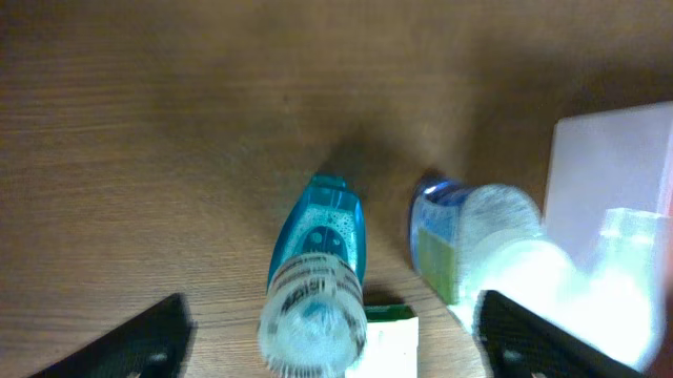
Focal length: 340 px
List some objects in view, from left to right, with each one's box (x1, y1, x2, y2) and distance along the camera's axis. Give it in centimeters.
1. white box: [345, 304, 419, 378], 25.0 cm
2. white box: [544, 102, 673, 269], 21.7 cm

